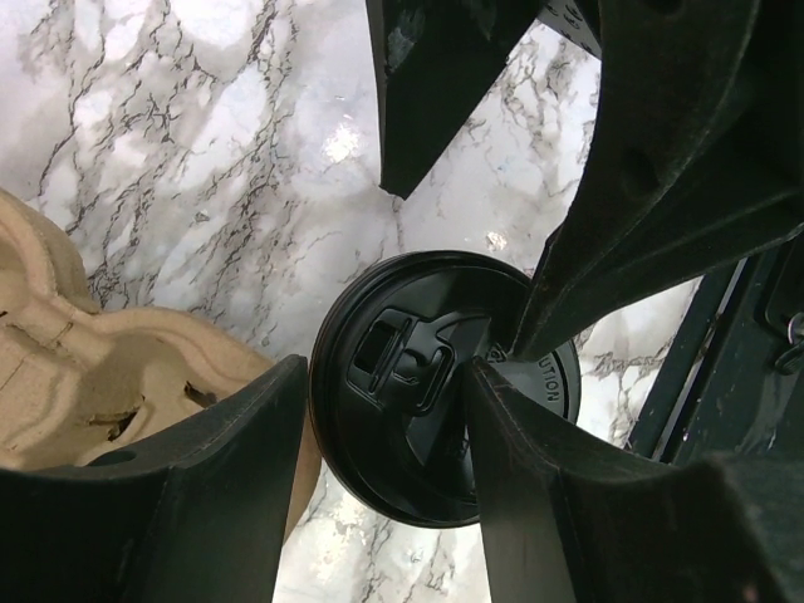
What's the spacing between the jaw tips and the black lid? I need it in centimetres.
1.1 centimeters
